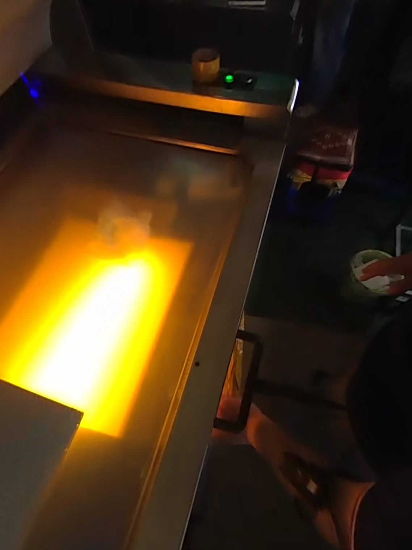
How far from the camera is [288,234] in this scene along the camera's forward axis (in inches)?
78.59

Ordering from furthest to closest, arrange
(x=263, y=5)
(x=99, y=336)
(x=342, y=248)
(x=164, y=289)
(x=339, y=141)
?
(x=342, y=248)
(x=339, y=141)
(x=263, y=5)
(x=164, y=289)
(x=99, y=336)

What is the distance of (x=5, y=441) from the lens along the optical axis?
1.802ft

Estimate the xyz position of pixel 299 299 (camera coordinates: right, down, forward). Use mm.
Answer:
(653, 170, 1960)

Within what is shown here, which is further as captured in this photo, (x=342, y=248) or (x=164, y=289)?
(x=342, y=248)

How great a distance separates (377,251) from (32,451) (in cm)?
161.2

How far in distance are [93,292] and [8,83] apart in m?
0.831

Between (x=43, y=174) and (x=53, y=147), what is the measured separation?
0.092 metres

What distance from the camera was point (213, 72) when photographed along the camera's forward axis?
2.730 feet

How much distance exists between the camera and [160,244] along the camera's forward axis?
3.060ft

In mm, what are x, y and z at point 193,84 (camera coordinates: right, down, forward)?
(-37, -575, 851)

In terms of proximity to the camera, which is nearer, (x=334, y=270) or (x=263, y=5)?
(x=263, y=5)

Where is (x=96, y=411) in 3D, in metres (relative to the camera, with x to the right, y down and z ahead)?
(-0.291, 0.363, 0.752)

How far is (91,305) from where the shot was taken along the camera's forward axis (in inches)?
33.54

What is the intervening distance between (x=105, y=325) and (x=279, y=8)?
1.536 m

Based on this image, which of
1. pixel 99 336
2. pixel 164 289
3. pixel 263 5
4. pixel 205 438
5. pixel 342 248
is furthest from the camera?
pixel 342 248

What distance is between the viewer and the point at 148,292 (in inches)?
36.01

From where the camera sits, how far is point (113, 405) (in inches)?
30.47

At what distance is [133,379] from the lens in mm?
829

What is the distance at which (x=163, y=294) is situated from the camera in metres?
0.930

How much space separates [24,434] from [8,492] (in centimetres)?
9.9

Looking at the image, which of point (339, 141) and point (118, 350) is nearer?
point (118, 350)

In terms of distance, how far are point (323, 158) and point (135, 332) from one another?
1239 millimetres
